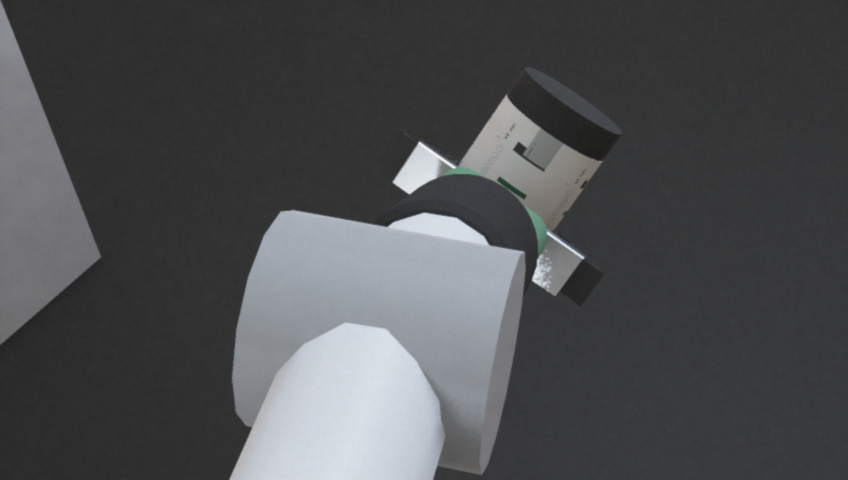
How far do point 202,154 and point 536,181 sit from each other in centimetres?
129.4

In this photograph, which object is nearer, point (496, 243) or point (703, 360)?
point (496, 243)

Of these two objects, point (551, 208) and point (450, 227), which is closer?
point (450, 227)

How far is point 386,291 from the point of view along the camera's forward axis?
0.361 meters

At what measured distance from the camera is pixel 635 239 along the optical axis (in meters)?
1.728

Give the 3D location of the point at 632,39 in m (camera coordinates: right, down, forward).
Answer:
(0.307, -0.296, 1.941)

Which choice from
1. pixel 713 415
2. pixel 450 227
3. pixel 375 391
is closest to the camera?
pixel 375 391

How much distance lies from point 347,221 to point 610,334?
128.3 cm

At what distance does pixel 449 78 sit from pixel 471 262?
1.555 meters

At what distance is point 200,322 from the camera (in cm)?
167.0

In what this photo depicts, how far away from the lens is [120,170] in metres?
1.820

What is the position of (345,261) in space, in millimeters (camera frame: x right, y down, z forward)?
(-22, 6, 367)

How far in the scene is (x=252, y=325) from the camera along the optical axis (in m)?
0.363

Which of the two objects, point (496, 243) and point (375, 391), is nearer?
point (375, 391)

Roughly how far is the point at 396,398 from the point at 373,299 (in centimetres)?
3.1

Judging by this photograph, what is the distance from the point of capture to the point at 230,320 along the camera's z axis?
1671mm

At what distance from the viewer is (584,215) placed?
1753mm

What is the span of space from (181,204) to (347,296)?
145.6 cm

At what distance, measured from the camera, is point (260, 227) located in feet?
5.761

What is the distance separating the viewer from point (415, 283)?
36.3 cm

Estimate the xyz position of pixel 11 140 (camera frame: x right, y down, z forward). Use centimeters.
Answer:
(-46.3, -11.2, 147.9)

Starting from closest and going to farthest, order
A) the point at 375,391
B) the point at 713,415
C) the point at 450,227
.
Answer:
the point at 375,391 → the point at 450,227 → the point at 713,415

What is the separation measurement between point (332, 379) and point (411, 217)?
0.119m
